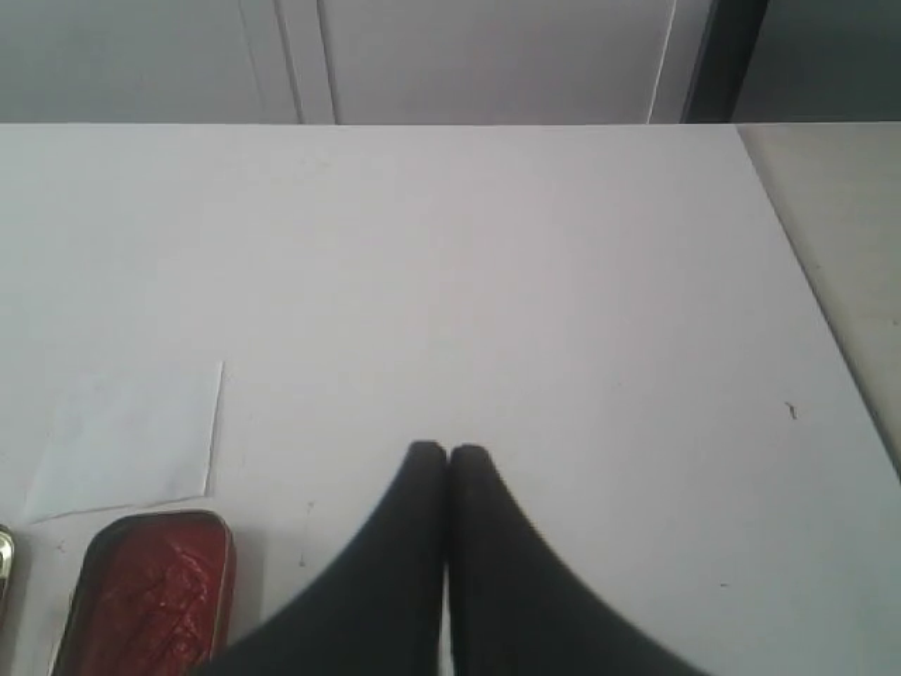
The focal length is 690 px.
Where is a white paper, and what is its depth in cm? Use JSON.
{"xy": [128, 438], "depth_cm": 48.0}
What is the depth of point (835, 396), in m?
0.47
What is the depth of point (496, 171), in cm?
65.2
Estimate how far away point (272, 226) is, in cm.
61.6
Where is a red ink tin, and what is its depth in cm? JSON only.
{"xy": [148, 596], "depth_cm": 40.2}
